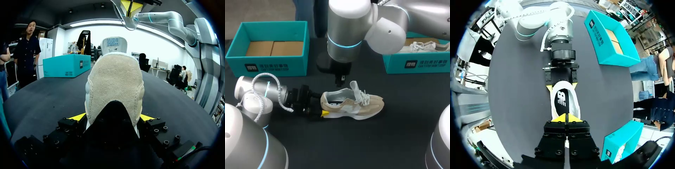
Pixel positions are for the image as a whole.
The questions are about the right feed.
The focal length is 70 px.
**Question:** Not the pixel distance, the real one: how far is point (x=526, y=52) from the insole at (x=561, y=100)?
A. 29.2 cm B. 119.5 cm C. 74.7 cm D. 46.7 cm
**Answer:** A. 29.2 cm

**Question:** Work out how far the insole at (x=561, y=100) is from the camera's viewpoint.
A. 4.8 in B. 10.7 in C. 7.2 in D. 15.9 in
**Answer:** B. 10.7 in

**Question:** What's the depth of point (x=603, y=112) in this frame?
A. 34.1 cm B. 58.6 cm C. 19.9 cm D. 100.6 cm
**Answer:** A. 34.1 cm

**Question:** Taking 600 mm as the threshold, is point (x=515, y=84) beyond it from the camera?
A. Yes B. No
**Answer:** B. No

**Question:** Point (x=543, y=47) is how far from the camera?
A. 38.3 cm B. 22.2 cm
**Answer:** B. 22.2 cm

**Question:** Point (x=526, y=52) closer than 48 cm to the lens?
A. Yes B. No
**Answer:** A. Yes

